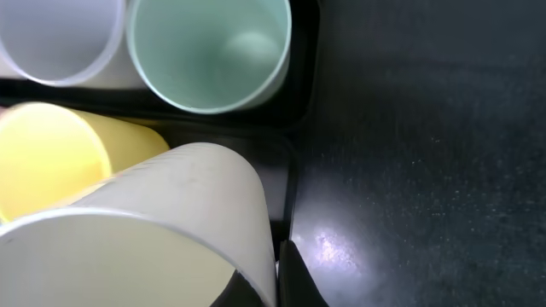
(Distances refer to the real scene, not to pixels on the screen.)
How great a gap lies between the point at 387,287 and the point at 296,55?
0.20 meters

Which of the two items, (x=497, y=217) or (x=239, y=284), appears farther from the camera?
(x=497, y=217)

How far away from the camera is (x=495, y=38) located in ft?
0.63

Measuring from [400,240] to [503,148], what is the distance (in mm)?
99

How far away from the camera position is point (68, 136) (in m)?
0.15

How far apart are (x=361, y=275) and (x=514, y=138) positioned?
15.0cm

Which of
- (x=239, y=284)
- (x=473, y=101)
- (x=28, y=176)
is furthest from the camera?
(x=473, y=101)

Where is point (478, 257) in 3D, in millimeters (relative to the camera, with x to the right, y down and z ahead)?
(154, 75, 207)

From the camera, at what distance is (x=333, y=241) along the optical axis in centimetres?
22.4

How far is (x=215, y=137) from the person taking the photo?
22.9cm

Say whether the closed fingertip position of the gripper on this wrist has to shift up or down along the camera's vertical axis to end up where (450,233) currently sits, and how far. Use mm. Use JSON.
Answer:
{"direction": "down", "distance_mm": 28}

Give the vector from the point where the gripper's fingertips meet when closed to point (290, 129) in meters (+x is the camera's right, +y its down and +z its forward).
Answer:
(0.013, -0.051, 0.123)

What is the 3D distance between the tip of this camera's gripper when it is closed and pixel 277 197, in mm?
128

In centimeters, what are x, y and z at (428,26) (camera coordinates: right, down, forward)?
(11.1, -9.4, 19.7)

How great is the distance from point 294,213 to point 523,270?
172mm

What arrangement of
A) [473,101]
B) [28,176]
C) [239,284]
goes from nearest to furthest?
[239,284] < [28,176] < [473,101]

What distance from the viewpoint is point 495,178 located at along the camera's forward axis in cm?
20.1

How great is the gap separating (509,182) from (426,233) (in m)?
0.07

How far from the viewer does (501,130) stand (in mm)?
197

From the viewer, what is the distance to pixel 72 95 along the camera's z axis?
0.805ft

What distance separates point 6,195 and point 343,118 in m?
0.22

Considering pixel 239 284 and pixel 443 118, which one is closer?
pixel 239 284

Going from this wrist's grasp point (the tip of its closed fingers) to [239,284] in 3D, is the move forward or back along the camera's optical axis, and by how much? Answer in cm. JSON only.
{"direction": "back", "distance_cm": 3.3}

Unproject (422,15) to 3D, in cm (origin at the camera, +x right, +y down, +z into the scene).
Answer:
(10.7, -10.1, 19.7)

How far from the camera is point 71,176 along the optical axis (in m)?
0.16

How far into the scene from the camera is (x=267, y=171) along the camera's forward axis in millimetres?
225
